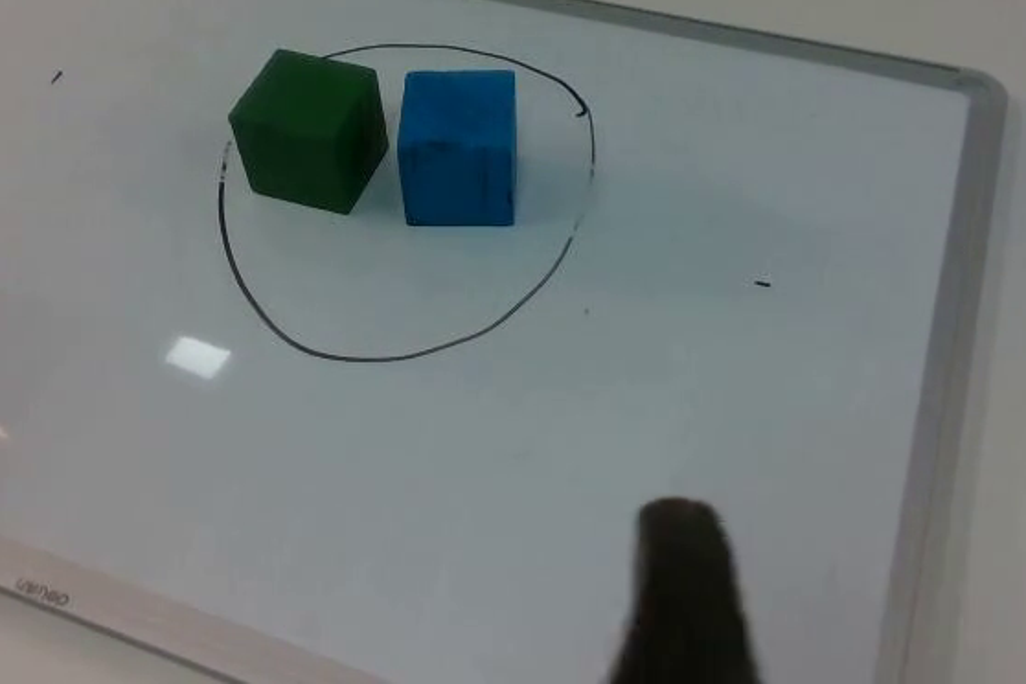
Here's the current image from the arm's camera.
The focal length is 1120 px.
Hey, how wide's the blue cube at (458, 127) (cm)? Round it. ~5cm
